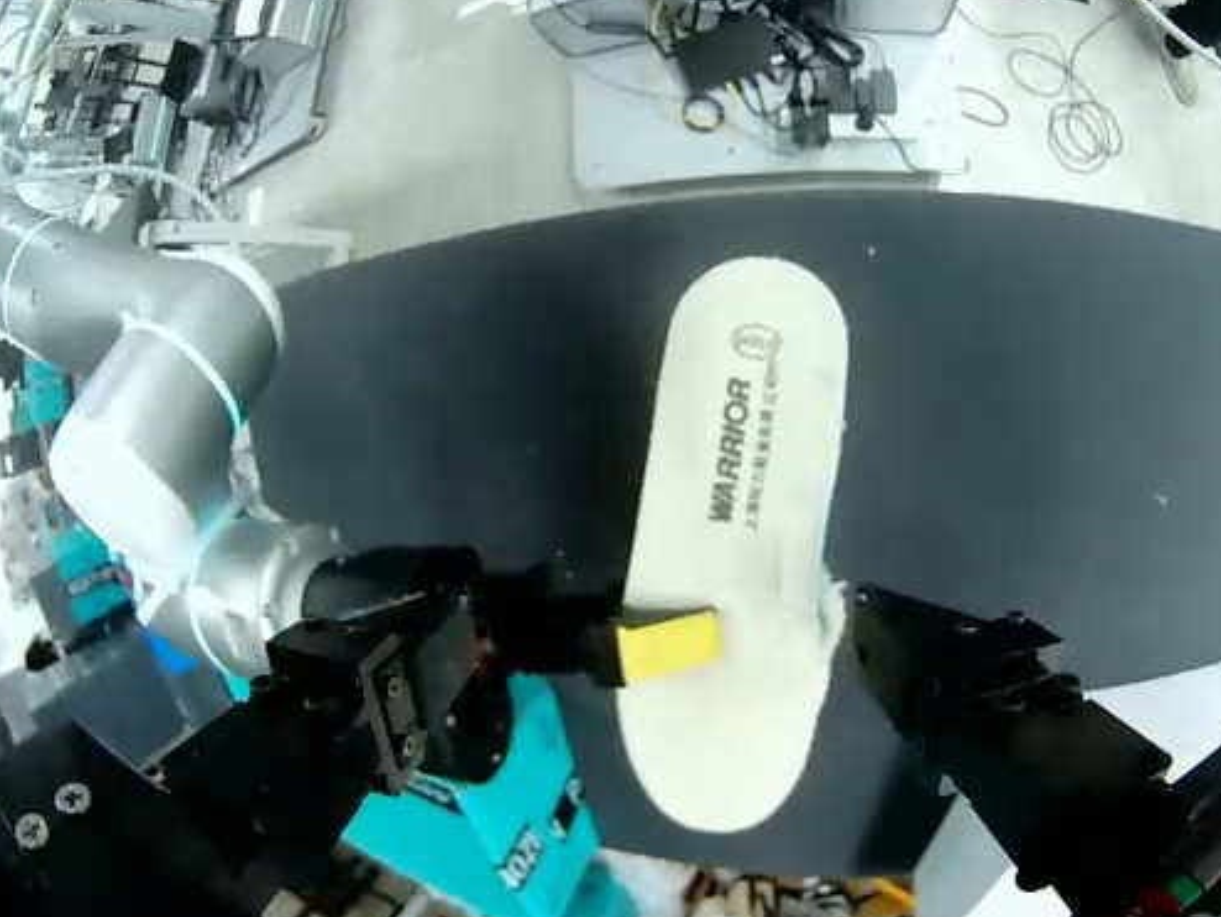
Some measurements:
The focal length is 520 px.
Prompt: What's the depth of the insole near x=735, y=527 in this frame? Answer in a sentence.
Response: Relative to the camera, the insole near x=735, y=527 sits at a depth of 18.5 centimeters.

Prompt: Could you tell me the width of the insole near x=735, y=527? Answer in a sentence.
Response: The true width of the insole near x=735, y=527 is 6.9 centimeters.

